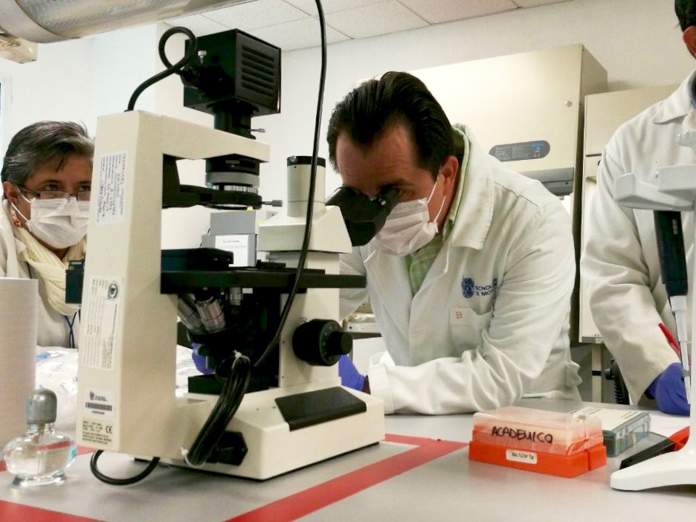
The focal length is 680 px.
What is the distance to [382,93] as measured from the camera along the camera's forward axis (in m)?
1.40

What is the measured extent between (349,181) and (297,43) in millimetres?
3543

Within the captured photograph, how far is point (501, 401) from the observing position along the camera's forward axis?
1.22 m

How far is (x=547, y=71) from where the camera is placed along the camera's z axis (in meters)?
3.24

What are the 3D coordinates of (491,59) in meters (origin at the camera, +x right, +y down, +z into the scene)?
(0.73, -1.02, 3.41)

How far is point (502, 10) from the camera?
12.7ft

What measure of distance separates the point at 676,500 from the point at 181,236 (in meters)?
4.02

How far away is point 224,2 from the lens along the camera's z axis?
944 mm

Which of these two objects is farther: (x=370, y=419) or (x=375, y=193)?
(x=375, y=193)

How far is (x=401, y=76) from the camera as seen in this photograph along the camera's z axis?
1.46 m

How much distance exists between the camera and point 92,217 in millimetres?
748

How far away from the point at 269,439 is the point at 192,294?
181 millimetres

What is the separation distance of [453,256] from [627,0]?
2.73m

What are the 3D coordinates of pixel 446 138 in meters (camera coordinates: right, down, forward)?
(0.21, -0.26, 1.45)

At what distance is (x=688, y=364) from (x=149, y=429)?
0.58 m

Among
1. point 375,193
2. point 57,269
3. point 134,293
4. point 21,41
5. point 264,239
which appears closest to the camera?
point 134,293

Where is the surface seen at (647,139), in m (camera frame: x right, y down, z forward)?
(0.71, -0.29, 1.58)

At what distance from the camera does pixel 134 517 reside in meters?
0.63

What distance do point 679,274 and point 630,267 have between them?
0.91 m

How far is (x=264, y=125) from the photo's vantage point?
4.77 m

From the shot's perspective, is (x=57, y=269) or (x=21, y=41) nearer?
(x=21, y=41)

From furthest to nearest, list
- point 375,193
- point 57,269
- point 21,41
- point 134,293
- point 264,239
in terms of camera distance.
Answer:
point 57,269
point 375,193
point 21,41
point 264,239
point 134,293

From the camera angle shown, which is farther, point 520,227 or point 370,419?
point 520,227
